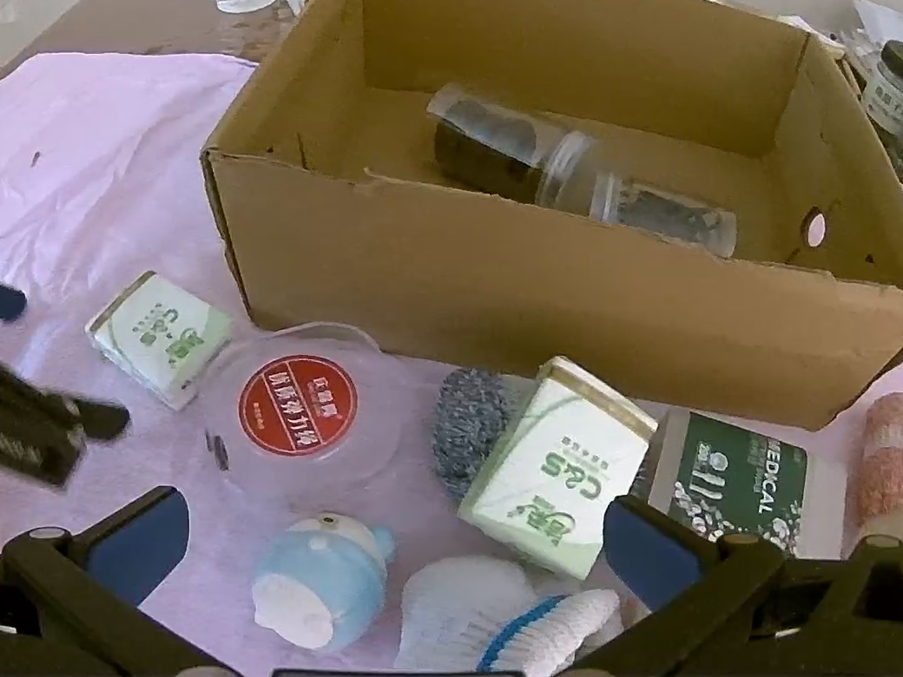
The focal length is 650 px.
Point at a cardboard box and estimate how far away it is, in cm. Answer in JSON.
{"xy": [551, 291], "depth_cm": 22.9}
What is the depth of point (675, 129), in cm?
38.6
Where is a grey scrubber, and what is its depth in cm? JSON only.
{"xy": [471, 430], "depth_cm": 22.9}
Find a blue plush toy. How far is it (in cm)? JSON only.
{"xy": [326, 585], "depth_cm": 19.5}
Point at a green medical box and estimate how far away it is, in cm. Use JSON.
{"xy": [741, 472], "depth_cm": 21.6}
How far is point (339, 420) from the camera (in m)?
0.233
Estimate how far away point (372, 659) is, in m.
0.220
